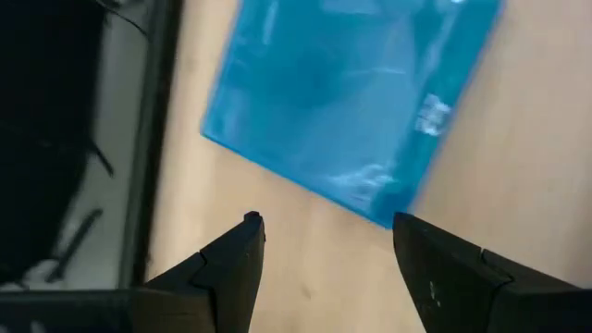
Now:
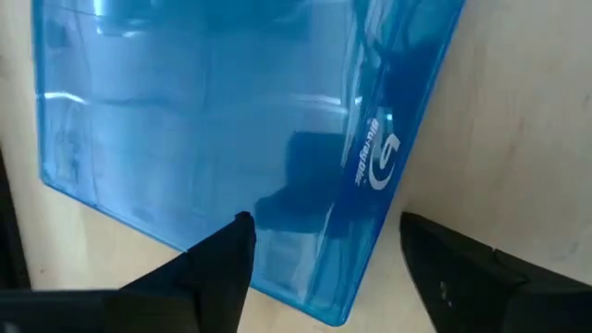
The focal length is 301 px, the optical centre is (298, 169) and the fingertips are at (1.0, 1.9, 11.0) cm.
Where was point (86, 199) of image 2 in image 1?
[232, 146]
